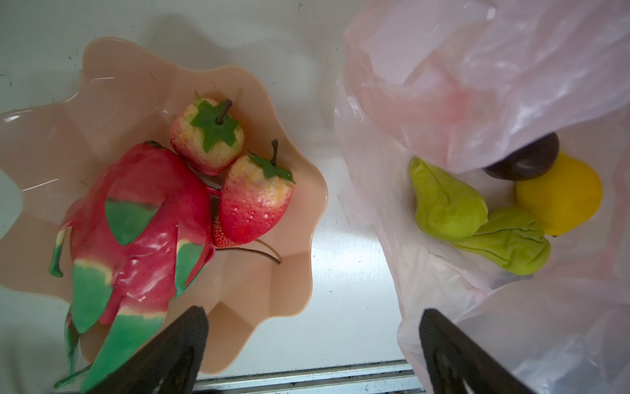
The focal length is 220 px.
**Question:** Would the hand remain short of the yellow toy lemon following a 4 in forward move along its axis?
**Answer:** yes

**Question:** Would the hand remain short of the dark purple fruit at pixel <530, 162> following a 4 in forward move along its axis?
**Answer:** yes

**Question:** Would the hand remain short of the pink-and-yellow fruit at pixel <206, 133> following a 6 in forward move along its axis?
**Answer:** no

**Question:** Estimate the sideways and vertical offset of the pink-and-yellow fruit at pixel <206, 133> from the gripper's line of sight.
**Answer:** 3.0 in to the left / 2.1 in up

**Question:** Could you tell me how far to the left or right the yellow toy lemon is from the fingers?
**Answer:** 10.1 in to the right

